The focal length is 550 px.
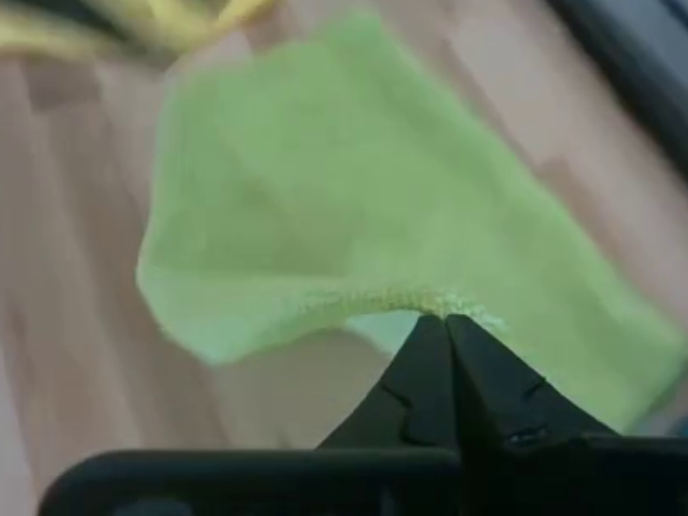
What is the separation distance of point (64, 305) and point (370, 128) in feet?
0.64

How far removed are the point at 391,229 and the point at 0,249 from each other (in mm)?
201

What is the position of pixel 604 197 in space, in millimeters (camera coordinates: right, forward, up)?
(165, 333, 38)

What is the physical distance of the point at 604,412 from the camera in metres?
0.28

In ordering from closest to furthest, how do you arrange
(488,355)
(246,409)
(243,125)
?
1. (488,355)
2. (246,409)
3. (243,125)

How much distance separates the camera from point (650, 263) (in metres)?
0.32

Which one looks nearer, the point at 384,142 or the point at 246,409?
the point at 246,409

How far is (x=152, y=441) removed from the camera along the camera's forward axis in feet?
0.84

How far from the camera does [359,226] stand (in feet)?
1.02

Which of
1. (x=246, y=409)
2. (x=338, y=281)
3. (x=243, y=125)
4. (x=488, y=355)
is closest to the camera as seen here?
(x=488, y=355)

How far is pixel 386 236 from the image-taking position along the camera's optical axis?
0.31 m

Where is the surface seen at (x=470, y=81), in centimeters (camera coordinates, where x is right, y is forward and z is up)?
(8.6, 36.2, 12.0)

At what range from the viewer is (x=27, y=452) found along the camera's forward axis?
0.25 meters

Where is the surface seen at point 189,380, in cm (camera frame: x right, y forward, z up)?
(-7.3, 26.8, -5.8)

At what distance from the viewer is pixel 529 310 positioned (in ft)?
0.98

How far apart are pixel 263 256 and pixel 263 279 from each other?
14mm

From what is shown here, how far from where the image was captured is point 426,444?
61 mm

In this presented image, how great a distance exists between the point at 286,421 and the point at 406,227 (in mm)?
123

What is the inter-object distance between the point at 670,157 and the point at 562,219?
99mm

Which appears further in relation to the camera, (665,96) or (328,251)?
(665,96)

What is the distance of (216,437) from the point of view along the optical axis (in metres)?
0.26

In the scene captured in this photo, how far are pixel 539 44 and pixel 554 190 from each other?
0.411 ft

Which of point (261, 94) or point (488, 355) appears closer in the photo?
point (488, 355)
